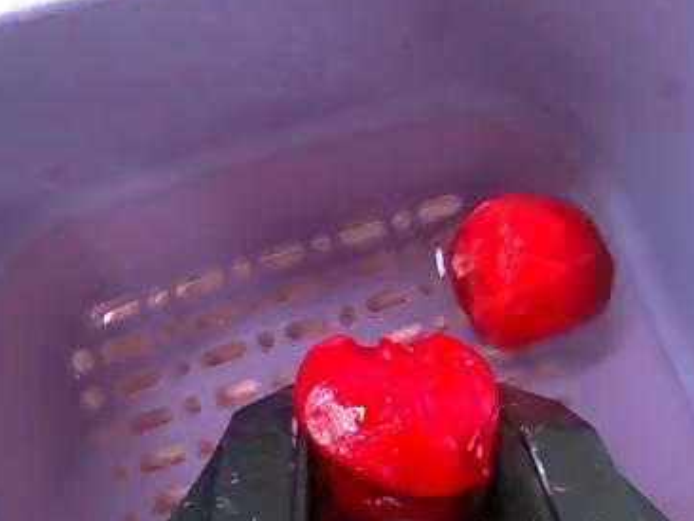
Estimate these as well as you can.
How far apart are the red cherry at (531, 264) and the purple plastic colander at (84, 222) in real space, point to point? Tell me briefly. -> About 81 mm, straight-line.
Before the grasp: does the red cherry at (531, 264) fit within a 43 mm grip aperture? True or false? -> true
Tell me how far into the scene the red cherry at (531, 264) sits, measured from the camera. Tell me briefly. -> Roughly 132 mm from the viewpoint.
